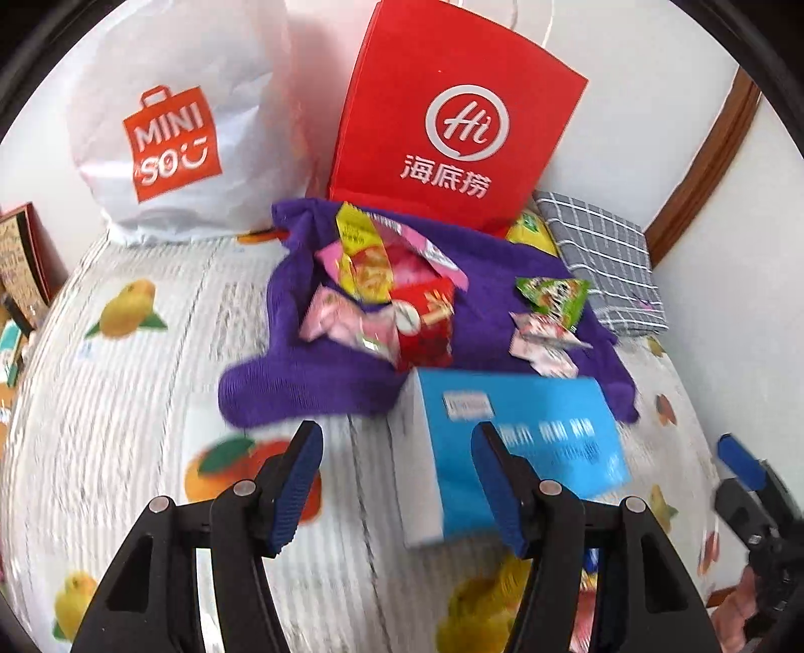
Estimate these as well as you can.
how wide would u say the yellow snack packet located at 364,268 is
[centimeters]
3 centimeters.
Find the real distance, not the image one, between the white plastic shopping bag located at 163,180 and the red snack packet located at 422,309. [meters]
0.25 meters.
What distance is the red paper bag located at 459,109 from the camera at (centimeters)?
22 centimeters.
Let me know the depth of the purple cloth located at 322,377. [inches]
7 inches.
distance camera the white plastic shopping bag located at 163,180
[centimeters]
18 centimeters.
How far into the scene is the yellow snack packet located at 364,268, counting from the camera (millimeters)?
221 millimeters.
